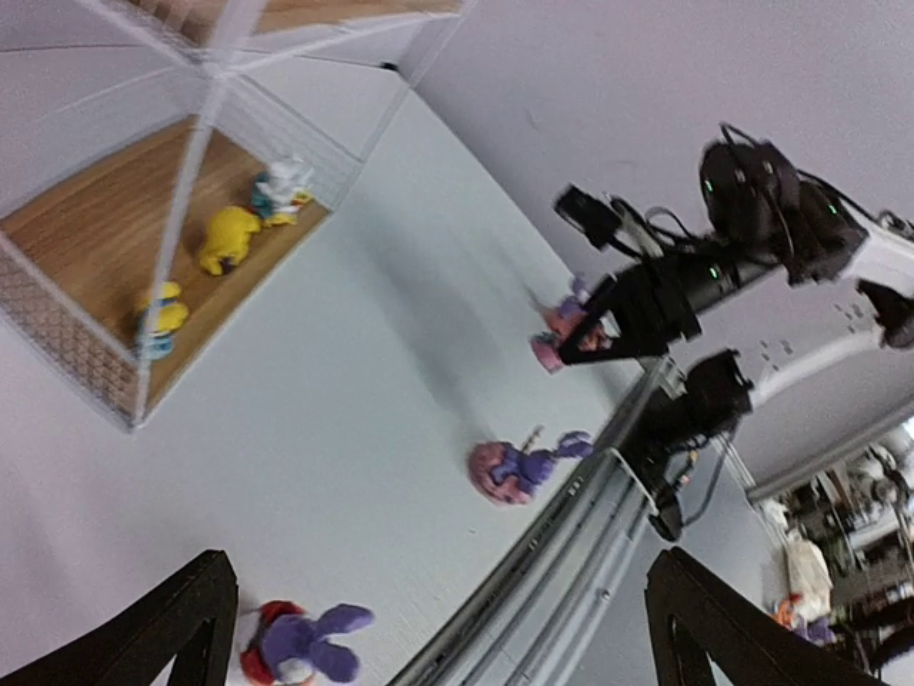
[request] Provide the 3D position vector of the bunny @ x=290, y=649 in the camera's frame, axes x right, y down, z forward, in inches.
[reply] (-2.8, 5.7, 7.2)
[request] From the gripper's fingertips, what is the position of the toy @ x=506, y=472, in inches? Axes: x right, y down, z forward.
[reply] (2.1, 2.4, 11.9)
